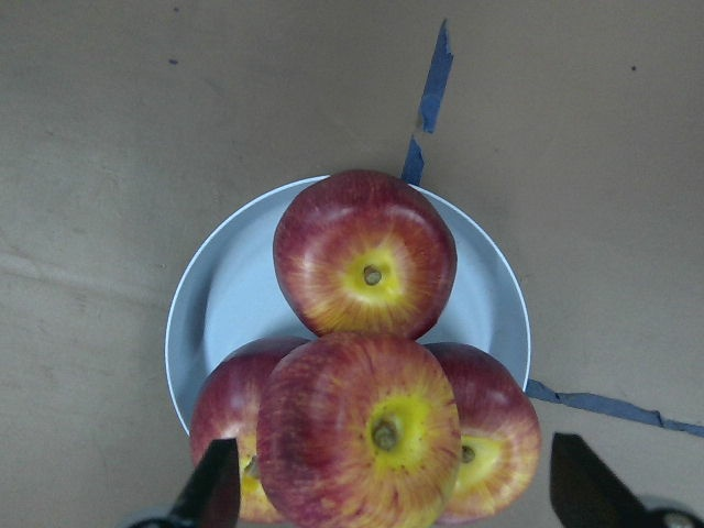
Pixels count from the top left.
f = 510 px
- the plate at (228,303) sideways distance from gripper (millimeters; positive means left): 78
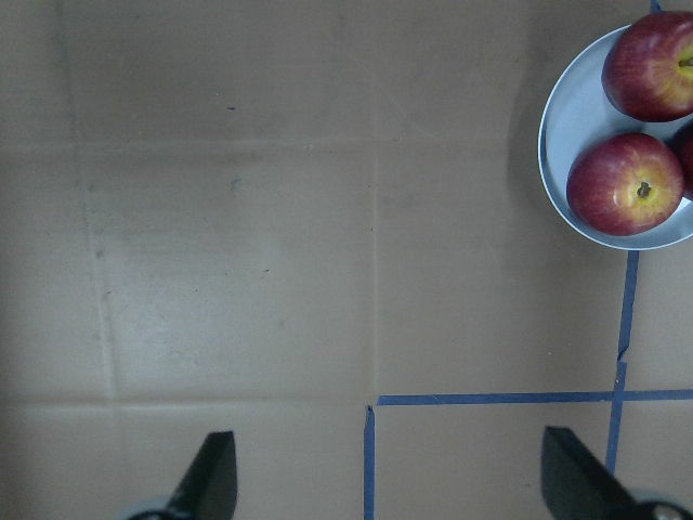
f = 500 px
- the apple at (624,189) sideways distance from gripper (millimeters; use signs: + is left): -188
